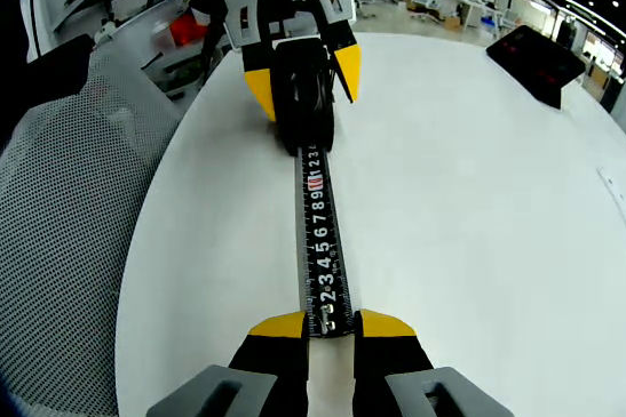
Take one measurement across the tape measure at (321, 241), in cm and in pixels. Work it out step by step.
True size ≈ 2.5 cm
Opposite edges: (298, 245), (339, 238)
Size in the image = √((339 - 298)² + (245 - 238)²) = 42 px
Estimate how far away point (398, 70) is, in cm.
31.0
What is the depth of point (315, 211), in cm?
15.7
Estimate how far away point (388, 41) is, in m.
0.395
